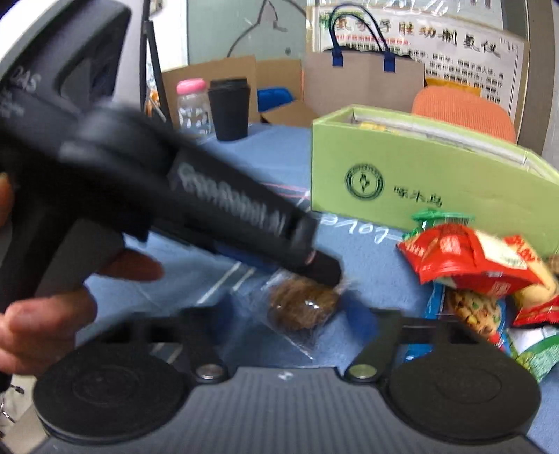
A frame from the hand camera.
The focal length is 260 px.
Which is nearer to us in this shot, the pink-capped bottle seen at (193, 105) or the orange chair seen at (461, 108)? The pink-capped bottle
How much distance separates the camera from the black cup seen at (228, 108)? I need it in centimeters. 44.5cm
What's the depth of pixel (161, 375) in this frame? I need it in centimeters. 4.9cm
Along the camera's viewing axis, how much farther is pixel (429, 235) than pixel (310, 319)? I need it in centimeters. 2.8cm
